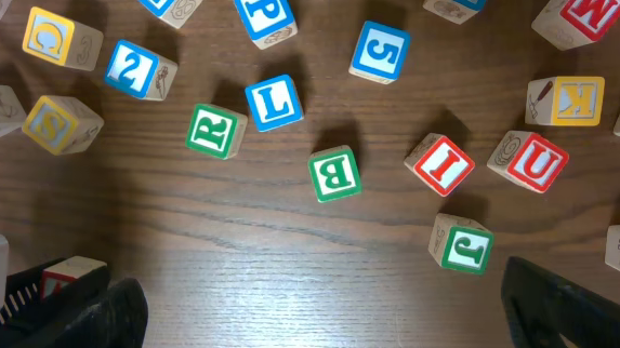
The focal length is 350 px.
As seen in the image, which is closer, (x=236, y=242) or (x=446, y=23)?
(x=446, y=23)

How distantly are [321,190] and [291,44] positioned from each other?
0.10 metres

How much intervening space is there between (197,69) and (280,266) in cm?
16.0

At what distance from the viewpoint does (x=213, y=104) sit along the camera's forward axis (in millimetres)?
256

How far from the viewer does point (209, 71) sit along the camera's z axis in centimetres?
25.2

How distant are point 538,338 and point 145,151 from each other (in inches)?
10.23

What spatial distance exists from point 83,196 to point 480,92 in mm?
307

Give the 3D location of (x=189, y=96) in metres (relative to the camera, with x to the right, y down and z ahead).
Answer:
(-0.088, -0.057, 0.256)

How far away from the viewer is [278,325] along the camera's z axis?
0.28 m

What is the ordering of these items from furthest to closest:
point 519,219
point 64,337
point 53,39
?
point 519,219
point 53,39
point 64,337

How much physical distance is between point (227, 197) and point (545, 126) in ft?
0.78

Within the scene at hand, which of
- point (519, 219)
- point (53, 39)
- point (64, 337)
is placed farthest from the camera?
point (519, 219)

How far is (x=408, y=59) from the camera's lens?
0.24m

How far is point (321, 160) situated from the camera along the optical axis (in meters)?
0.23

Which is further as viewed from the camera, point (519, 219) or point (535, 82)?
point (519, 219)

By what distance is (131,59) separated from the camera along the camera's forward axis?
22.3cm

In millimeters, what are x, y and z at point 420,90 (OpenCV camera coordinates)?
(78, -60, 248)

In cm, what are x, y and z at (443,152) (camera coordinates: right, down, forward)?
(8.5, -1.4, 22.4)

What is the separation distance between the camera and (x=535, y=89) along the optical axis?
0.771 feet

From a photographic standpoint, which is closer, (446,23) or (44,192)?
(446,23)

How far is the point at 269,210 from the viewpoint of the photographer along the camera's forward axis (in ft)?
0.88

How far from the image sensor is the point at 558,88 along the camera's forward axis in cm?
21.4

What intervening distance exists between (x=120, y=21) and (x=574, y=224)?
1.193 feet
